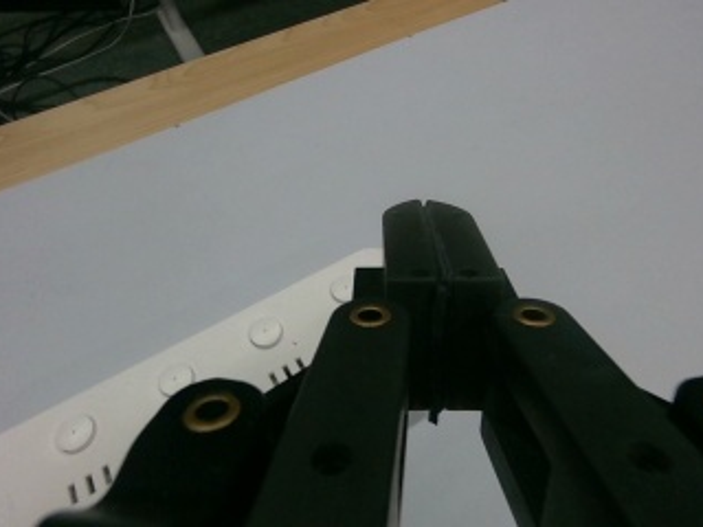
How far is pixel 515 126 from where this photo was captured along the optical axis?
13.22 inches

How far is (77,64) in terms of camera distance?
157.3cm

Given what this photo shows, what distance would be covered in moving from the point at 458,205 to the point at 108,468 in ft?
0.74

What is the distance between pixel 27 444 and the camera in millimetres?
199

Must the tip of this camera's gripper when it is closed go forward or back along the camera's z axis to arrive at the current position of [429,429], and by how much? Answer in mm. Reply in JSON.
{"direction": "forward", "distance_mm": 114}

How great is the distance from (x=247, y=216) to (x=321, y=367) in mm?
248

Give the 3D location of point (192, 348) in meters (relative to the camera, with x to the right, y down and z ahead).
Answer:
(-0.070, 0.038, 0.218)

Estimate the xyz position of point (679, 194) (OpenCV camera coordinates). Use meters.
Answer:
(0.212, -0.045, 0.290)

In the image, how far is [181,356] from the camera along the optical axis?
21.6 cm

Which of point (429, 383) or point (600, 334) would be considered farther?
point (600, 334)

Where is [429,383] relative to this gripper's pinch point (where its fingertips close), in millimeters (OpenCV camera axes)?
(1, 27, -19)

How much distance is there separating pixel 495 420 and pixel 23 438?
20.2 centimetres

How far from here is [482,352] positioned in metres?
0.09

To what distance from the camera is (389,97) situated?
0.36 metres

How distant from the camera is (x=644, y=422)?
0.05 metres

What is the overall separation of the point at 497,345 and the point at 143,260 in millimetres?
258

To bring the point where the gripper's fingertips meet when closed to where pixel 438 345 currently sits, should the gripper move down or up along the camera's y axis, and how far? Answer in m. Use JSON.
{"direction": "down", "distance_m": 0.020}

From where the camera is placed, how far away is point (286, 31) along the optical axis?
44.8 centimetres

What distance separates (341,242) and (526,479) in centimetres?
22.6

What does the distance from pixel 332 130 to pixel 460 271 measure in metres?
0.28

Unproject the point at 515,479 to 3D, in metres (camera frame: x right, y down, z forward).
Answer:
(0.025, 0.034, 0.072)

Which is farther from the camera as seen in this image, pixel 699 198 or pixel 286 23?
pixel 286 23

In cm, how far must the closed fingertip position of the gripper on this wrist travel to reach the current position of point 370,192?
20.6

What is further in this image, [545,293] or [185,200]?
[185,200]

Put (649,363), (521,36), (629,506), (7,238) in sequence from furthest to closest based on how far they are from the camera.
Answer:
(521,36) → (7,238) → (649,363) → (629,506)

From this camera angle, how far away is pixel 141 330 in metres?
0.26

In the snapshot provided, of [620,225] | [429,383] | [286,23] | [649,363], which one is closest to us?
[429,383]
